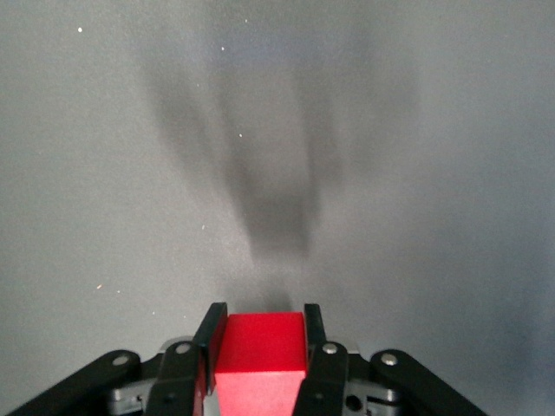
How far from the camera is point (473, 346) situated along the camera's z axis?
0.801ft

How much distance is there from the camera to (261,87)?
0.178m

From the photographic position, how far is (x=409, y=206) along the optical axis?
206 millimetres

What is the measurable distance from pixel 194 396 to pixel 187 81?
5.79 inches

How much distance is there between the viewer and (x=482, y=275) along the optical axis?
225mm

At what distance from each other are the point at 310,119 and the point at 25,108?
150 mm

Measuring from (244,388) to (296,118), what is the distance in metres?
0.133

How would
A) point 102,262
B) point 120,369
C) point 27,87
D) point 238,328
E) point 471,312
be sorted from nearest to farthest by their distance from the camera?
1. point 120,369
2. point 238,328
3. point 27,87
4. point 102,262
5. point 471,312

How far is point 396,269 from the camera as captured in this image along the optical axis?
219 millimetres

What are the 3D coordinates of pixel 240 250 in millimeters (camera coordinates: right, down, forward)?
(-24, 26, 207)

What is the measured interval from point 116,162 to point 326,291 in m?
0.149

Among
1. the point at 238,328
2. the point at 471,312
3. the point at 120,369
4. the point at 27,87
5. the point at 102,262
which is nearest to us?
the point at 120,369

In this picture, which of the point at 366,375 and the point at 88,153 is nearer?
the point at 366,375

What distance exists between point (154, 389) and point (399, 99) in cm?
17.6

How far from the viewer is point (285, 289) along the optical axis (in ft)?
0.715

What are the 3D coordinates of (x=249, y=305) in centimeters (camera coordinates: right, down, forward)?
(-2.0, 6.3, 22.0)

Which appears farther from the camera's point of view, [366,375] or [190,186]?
[190,186]

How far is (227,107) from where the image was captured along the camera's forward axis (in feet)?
0.590

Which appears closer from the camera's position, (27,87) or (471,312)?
(27,87)

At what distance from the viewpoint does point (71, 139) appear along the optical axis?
0.179 m

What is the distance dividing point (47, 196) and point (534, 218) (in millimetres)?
297

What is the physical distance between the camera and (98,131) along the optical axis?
0.587 ft

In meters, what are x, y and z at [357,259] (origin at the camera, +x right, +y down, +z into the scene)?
(0.050, 0.032, 0.215)
